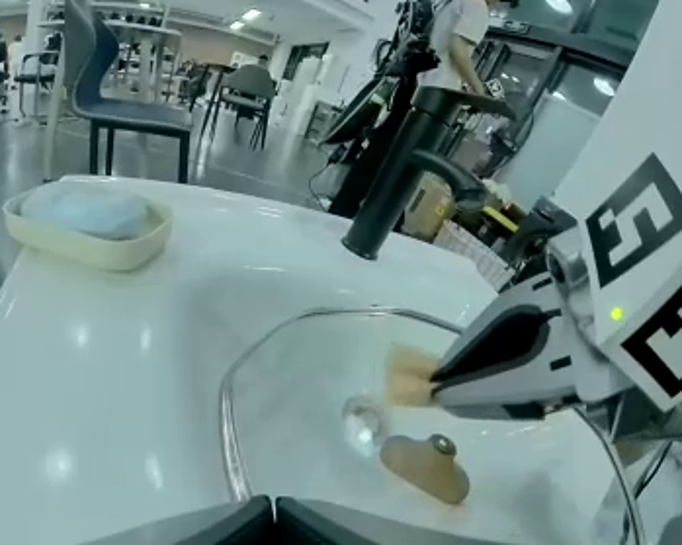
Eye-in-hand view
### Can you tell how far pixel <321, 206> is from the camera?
Close to 7.1 feet.

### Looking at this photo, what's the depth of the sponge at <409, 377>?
Roughly 0.7 feet from the viewpoint.

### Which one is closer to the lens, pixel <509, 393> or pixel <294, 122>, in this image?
Pixel <509, 393> sits closer.

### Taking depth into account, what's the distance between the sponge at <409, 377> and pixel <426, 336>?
Approximately 0.4 feet.

